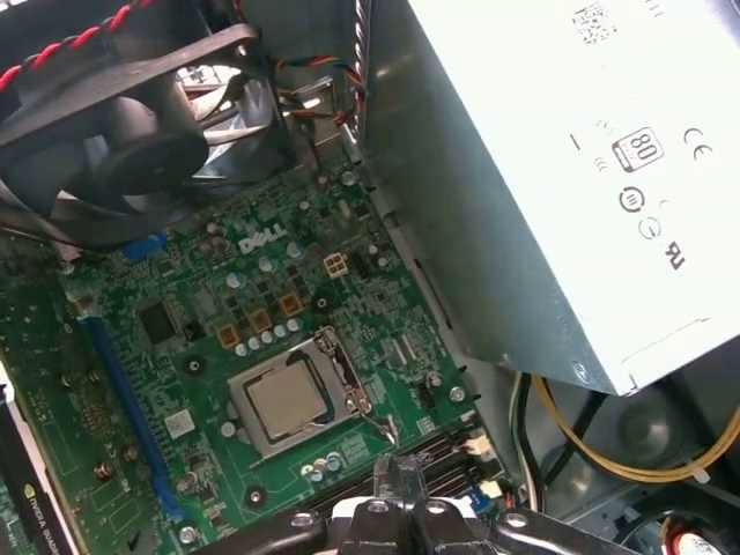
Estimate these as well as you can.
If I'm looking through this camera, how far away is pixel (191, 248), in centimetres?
24.8 centimetres or so.
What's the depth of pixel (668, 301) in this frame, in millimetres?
I'd estimate 110 millimetres.
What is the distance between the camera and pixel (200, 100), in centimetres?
Its depth is about 14.9 centimetres.
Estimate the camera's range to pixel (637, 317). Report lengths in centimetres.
Its depth is about 11.0 centimetres.
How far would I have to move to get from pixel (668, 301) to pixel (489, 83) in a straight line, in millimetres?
They're about 69 millimetres apart.
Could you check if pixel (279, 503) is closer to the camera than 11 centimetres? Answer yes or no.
No.
